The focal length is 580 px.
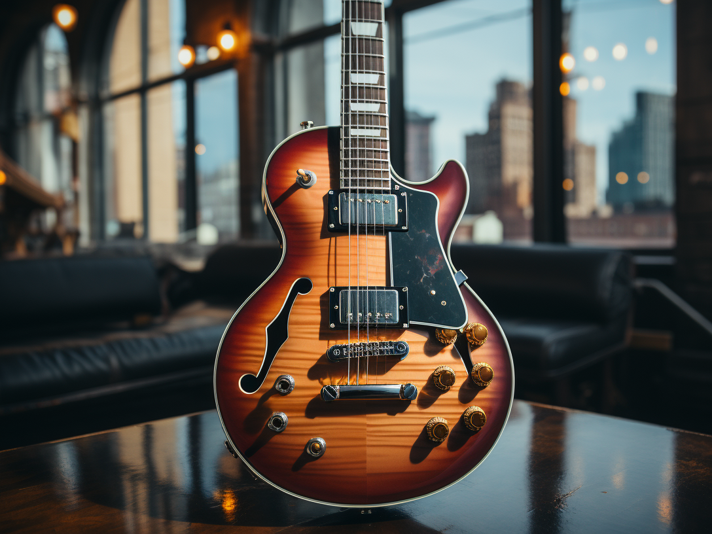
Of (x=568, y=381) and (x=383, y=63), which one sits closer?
(x=383, y=63)

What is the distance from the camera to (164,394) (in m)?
2.18

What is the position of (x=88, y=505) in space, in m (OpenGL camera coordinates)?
(-0.37, -0.33, -0.82)

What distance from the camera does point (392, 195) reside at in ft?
2.78

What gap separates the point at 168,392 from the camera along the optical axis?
2.19 metres

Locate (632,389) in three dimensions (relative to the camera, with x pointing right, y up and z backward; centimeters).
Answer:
(145, -64, -296)

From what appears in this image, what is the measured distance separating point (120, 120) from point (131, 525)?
7840 mm

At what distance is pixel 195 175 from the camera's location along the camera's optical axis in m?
6.36

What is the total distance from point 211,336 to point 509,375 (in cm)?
178

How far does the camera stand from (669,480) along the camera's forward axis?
845 mm

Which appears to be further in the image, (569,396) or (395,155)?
(395,155)

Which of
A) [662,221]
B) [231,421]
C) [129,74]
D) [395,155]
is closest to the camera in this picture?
[231,421]

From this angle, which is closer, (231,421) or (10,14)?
(231,421)

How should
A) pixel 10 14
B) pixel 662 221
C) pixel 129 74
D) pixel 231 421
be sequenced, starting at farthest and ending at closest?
pixel 10 14
pixel 129 74
pixel 662 221
pixel 231 421

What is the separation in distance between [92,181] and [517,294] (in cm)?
712

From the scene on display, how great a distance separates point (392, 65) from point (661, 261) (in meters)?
2.42

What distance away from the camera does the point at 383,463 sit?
2.49ft

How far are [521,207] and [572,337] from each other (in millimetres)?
1727

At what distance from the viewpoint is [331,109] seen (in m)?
5.06

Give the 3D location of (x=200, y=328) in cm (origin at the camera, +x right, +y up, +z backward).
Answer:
(-64, -25, -244)

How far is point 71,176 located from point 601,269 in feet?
27.0

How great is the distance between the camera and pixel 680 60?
2.70 meters

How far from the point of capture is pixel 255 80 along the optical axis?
17.6ft
